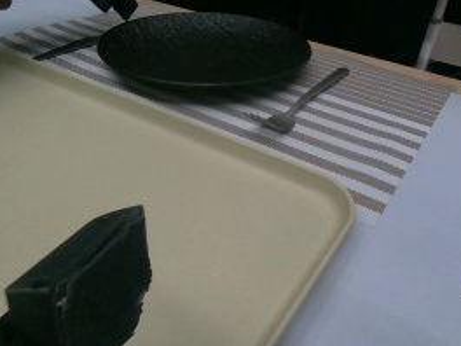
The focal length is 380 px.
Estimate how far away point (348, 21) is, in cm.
207.8
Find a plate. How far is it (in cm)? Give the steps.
Position in the image: (206, 49)
Endpoints: (96, 50), (309, 50)
Span in pixels = 309 - 96 = 213 px
True span ≈ 20.3 cm
Distance = focal length × true span / span in pixels = 380 × 20.3 / 213 = 36.2 cm
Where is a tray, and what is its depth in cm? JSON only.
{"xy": [32, 172], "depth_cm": 23.9}
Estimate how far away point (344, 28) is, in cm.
211.2
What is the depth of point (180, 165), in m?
0.25
